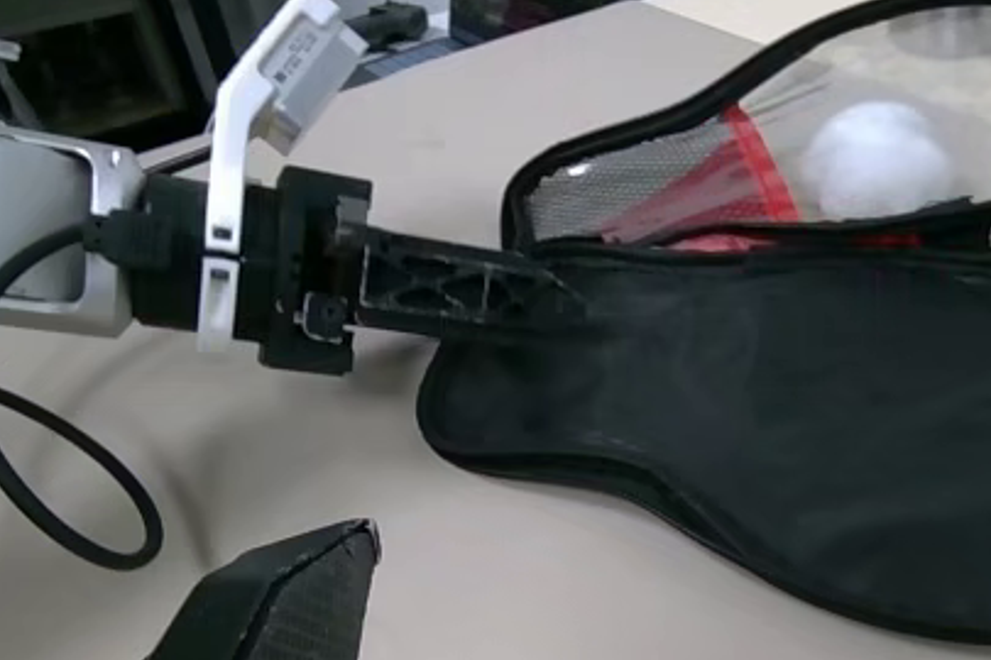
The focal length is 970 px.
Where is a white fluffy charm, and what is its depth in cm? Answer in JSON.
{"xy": [877, 162], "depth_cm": 41.8}
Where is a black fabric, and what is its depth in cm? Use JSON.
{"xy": [842, 421], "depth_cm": 30.9}
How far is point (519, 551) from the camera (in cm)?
30.2
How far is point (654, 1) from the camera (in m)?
0.71
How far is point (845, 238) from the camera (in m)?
0.37
